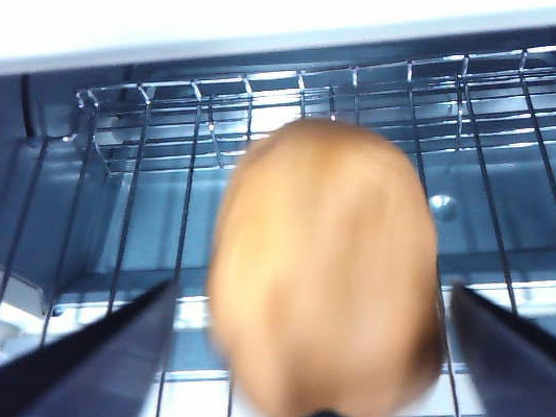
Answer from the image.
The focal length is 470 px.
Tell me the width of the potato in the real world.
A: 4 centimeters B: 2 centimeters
A
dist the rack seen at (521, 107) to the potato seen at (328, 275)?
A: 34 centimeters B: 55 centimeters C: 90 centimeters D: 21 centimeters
D
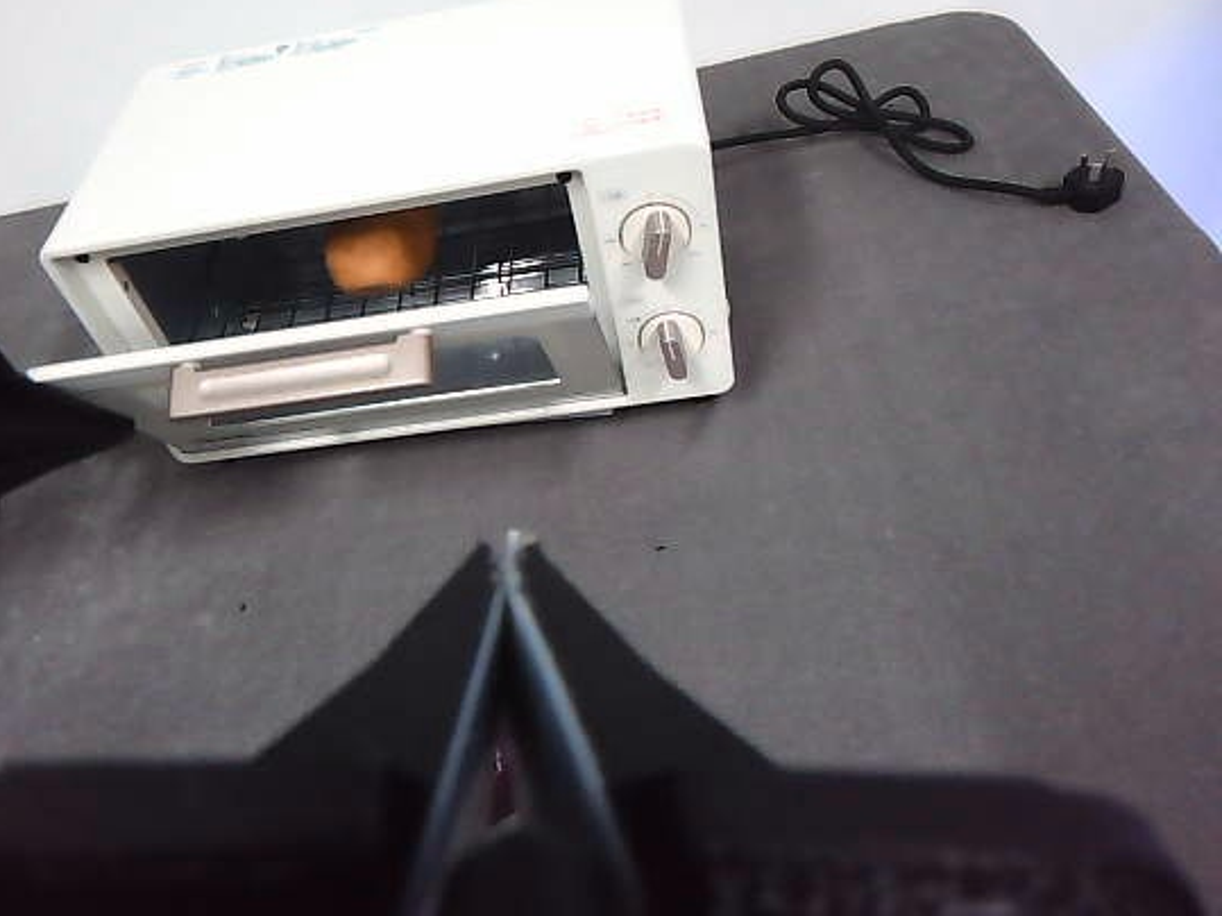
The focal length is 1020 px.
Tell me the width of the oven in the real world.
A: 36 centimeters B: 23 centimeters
A
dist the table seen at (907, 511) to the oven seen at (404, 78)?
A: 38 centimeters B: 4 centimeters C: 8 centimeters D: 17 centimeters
A
